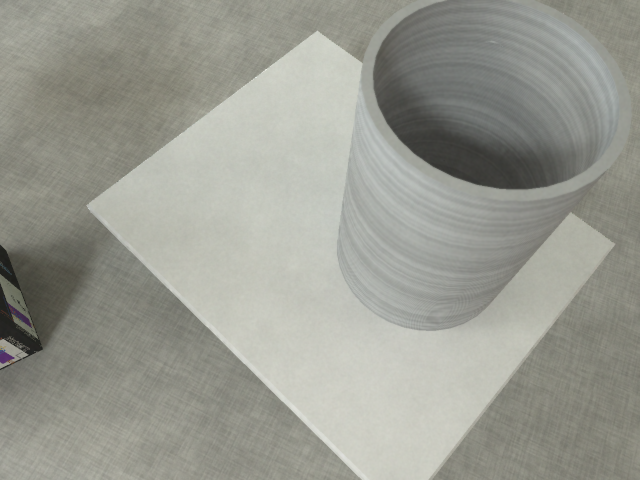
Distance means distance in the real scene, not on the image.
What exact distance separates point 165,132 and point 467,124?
0.723ft

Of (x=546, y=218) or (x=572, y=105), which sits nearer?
(x=546, y=218)

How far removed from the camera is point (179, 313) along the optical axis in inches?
12.27

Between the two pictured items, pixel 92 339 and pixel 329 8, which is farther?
pixel 329 8

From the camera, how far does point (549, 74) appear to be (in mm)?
170

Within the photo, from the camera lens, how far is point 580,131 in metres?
0.165

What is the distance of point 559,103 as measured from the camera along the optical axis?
172mm

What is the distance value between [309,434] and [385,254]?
146 millimetres

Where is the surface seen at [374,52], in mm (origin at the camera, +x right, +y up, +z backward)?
(14, 49, -149)

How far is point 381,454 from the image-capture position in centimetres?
19.8

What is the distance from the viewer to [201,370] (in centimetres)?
29.8

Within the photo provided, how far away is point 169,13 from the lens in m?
0.411

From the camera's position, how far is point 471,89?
192mm

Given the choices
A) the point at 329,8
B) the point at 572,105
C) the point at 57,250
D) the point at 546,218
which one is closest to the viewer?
the point at 546,218

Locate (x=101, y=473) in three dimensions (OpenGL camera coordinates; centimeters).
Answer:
(-10.5, -11.2, -27.5)

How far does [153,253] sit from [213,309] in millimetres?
35

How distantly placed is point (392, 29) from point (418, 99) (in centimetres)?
4.5
